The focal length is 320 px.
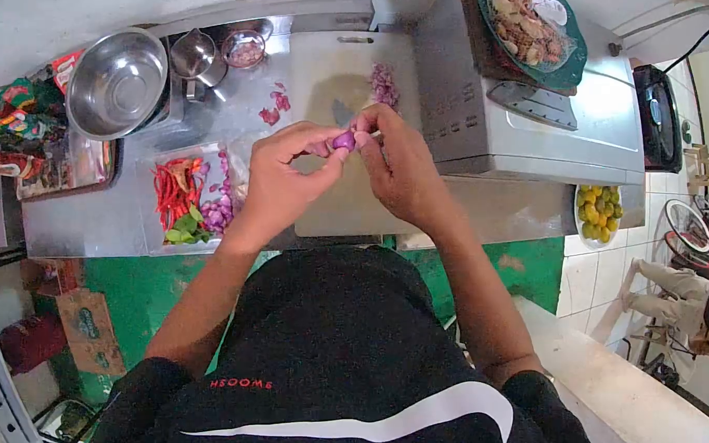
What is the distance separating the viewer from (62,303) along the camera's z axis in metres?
1.17

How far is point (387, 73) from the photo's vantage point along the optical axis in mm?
619

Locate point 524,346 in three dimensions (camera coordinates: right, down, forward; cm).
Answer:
(23.6, 16.2, 36.5)

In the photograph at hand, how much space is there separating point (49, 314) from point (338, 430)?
6.547ft

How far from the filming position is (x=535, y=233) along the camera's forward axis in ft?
2.42

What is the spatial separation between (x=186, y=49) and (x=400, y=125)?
1.714ft

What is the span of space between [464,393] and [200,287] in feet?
0.98

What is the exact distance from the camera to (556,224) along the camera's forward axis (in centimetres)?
74.0

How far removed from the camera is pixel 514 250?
5.481 ft

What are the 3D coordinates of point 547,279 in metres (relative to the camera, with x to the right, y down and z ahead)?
(1.216, 0.343, 1.705)

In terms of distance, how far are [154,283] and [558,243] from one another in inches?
90.08

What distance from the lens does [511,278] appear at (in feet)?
5.53

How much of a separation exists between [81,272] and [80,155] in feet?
3.62

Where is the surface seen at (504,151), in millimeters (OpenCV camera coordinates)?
(217, -98, 414)

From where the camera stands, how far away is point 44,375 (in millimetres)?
1092

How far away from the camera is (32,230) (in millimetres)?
535

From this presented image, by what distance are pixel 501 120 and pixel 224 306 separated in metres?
0.44

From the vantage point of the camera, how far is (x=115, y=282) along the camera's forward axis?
128.0 centimetres
